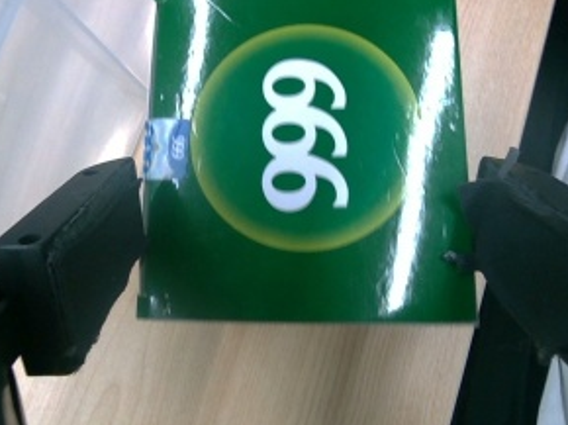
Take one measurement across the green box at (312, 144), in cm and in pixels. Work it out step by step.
Actual size ≈ 8.1 cm
Edges: (145, 144), (463, 144)
Size in the image = 463 - 145 = 318 px
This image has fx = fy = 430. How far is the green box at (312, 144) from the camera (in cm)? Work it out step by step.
Distance from the camera = focal length · actual size / size in the image = 430 · 8.1 / 318 = 11.0 cm
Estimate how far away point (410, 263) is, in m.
0.100
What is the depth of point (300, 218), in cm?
10.4
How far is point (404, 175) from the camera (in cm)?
10.3
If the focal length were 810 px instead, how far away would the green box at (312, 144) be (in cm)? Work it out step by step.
Distance from the camera = focal length · actual size / size in the image = 810 · 8.1 / 318 = 20.6 cm
